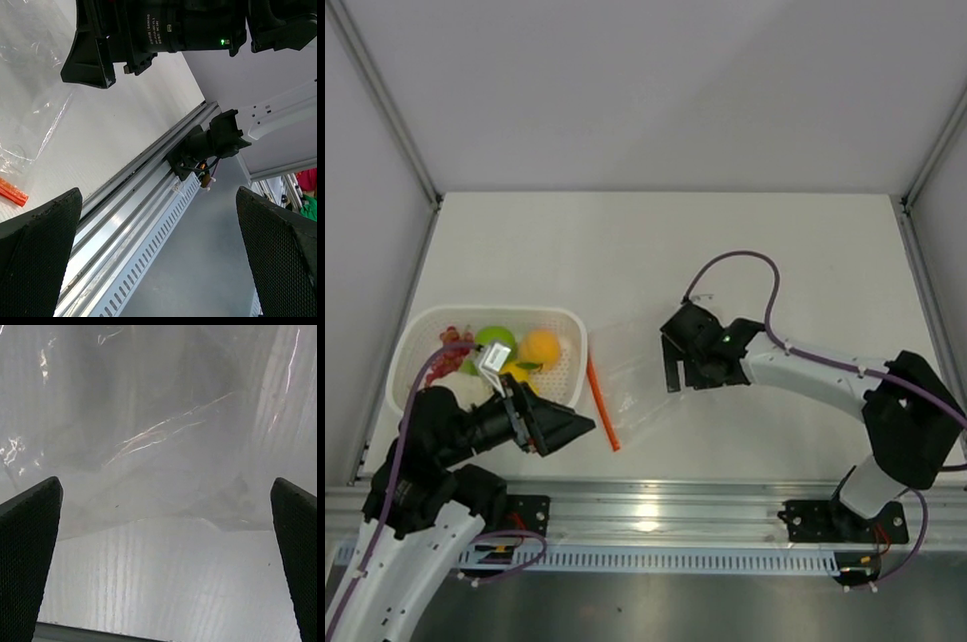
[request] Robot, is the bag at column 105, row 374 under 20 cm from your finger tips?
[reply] yes
